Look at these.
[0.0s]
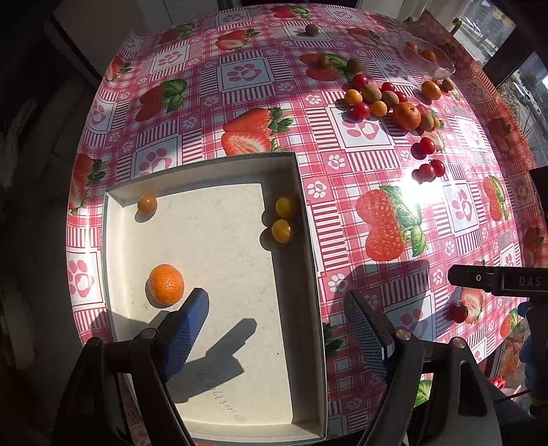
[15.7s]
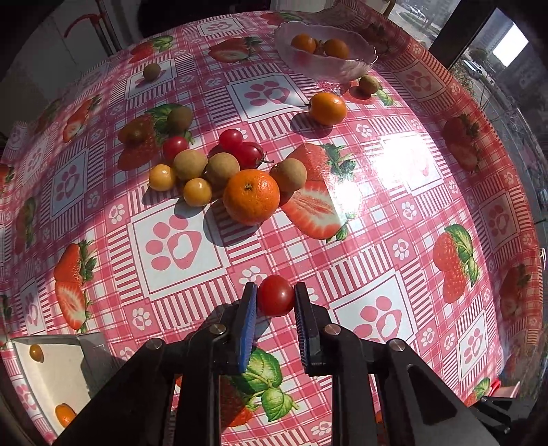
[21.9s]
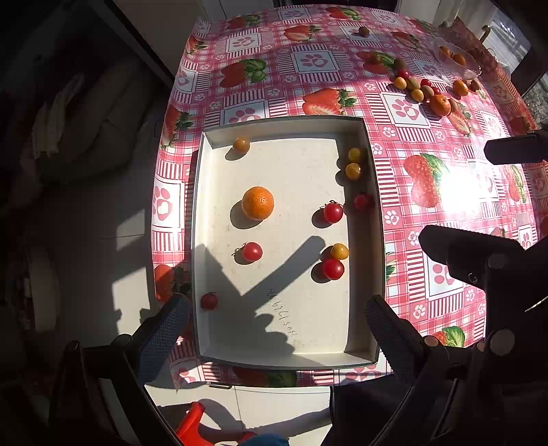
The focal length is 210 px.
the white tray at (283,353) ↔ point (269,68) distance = 438 mm
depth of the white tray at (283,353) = 230 mm
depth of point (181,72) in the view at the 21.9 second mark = 277 mm
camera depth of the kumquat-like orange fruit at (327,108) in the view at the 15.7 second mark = 160 mm
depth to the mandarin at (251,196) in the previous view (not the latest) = 130 mm
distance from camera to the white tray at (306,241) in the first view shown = 179 mm
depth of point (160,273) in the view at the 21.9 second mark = 232 mm
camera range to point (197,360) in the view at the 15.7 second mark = 59 mm
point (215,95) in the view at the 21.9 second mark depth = 295 mm
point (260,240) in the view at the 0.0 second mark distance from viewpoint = 200 mm
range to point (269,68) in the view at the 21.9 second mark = 287 mm
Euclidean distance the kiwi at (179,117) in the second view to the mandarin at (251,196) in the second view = 111 mm
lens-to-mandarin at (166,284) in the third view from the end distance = 163 mm
